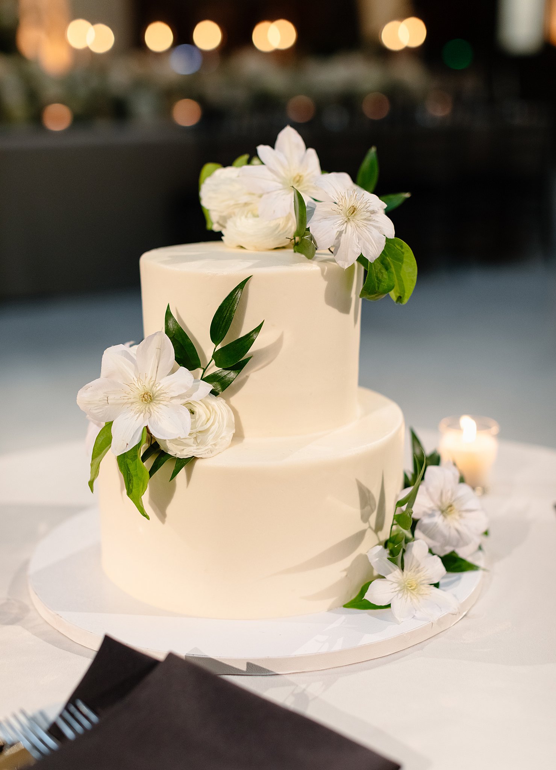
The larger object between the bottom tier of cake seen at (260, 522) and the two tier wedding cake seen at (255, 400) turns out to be the two tier wedding cake.
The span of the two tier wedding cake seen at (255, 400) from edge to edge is 20.2 centimeters.
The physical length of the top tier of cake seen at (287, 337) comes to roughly 16.4 centimeters.
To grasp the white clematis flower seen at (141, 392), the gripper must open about 8.0 centimeters.
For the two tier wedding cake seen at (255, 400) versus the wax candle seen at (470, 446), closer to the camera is the two tier wedding cake.
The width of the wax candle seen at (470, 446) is 5.1 centimeters.
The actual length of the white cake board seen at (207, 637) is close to 27.8 centimeters.
